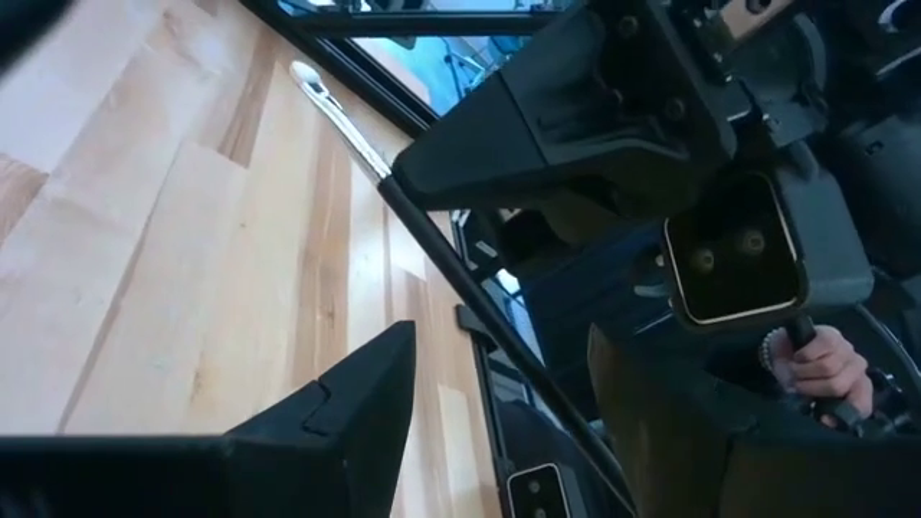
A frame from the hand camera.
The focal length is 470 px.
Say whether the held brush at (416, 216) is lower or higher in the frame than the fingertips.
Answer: Higher
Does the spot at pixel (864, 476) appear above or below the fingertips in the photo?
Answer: Below
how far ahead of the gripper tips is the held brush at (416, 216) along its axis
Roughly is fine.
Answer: Around 0.01 metres
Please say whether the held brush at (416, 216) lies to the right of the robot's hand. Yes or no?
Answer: No
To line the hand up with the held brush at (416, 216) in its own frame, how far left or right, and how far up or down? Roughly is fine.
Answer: 0.02 metres left / 0.03 metres up
